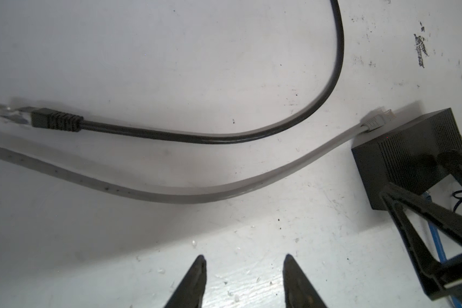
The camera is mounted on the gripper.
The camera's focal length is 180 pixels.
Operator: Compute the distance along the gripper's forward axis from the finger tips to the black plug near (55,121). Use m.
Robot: 0.053
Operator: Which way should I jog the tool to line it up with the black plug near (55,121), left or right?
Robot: left
